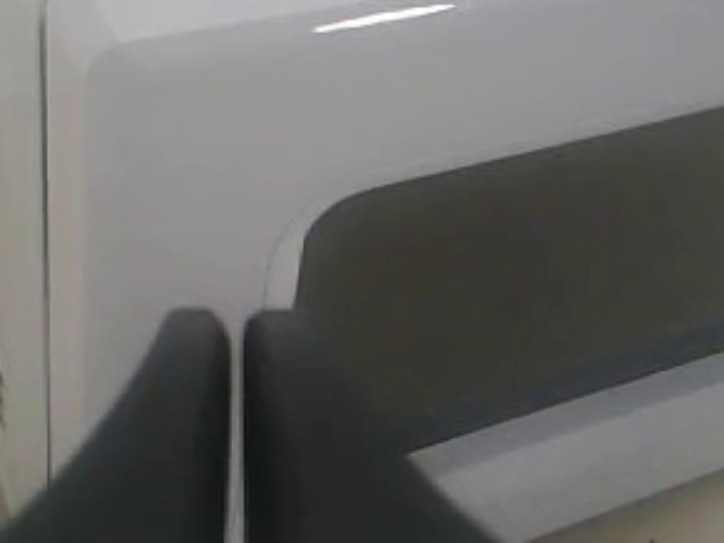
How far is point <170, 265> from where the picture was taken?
around 26.4cm
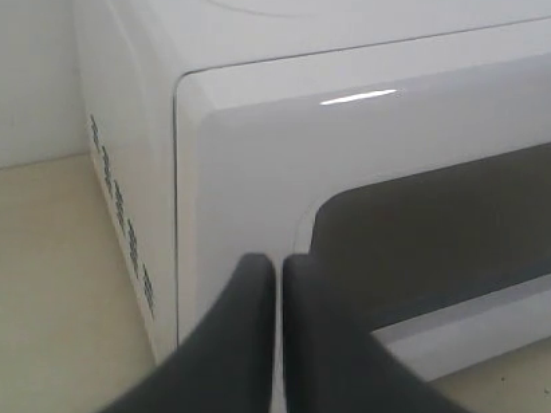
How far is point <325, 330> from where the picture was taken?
around 8.7cm
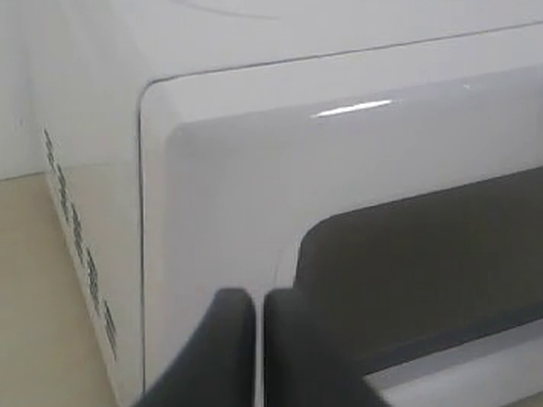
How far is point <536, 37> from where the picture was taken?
around 27.5cm
